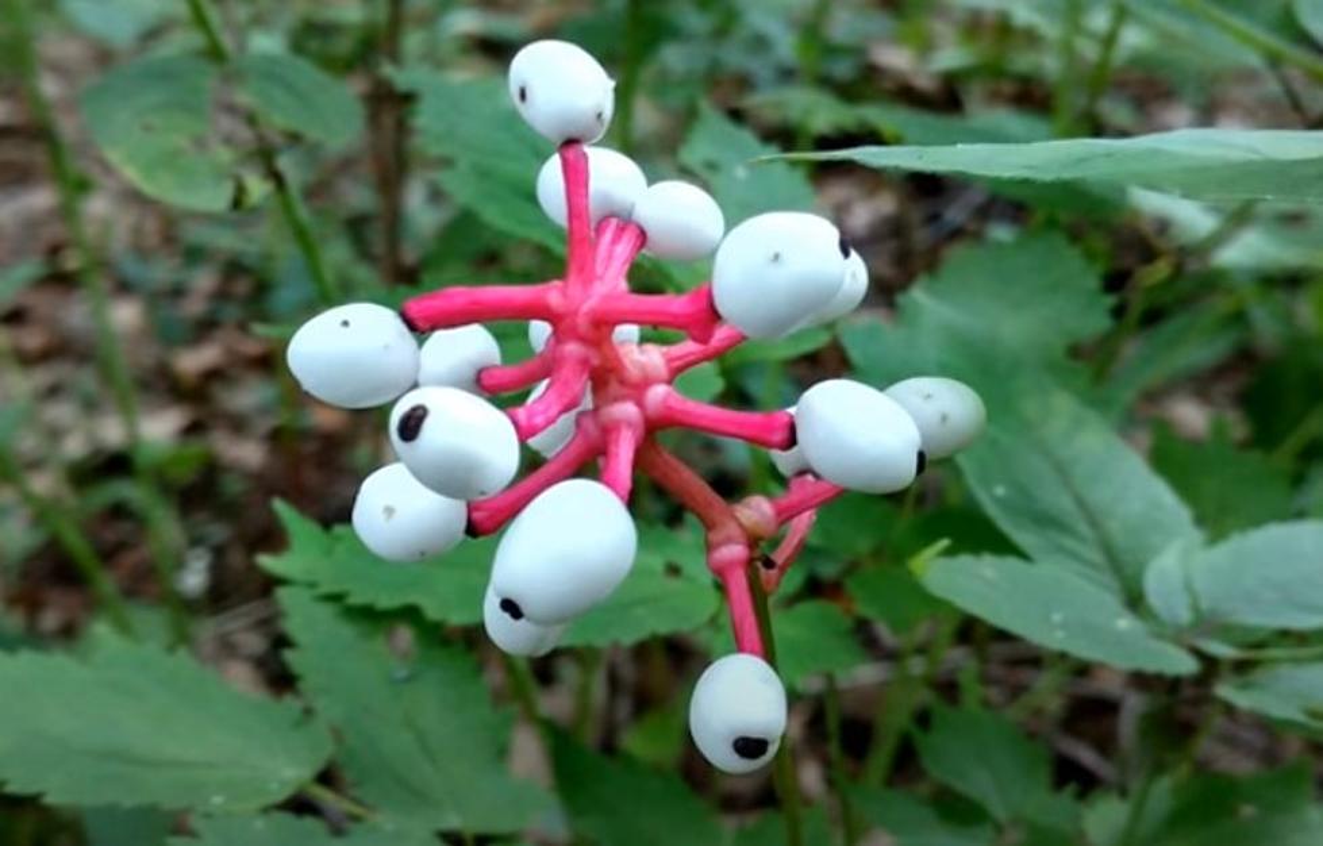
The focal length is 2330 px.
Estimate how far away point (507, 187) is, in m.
0.249
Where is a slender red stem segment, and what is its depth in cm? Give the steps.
Location: (481, 306)
Edges: (400, 312), (561, 297)
Size in pixels = sqrt((561 - 400)**2 + (312 - 297)**2) = 162 px
Physical size ~ 1.1 cm
Distance = focal length * physical size / size in pixels = 2330 * 1.1 / 162 = 15.8 cm
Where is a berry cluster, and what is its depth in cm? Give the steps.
Location: (618, 403)
Edges: (342, 306), (899, 489)
Size in pixels = sqrt((899 - 342)**2 + (489 - 306)**2) = 586 px
Physical size ~ 4.0 cm
Distance = focal length * physical size / size in pixels = 2330 * 4.0 / 586 = 15.9 cm
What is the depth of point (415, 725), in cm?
22.6
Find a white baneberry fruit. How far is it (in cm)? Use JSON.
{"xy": [564, 552], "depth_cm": 14.7}
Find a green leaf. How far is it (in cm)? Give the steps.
Location: (1053, 610)
Edges: (931, 564), (1196, 666)
Size in pixels = sqrt((1196 - 931)**2 + (666 - 564)**2) = 284 px
Physical size ~ 2.5 cm
Distance = focal length * physical size / size in pixels = 2330 * 2.5 / 284 = 20.5 cm
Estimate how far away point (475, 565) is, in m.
0.230
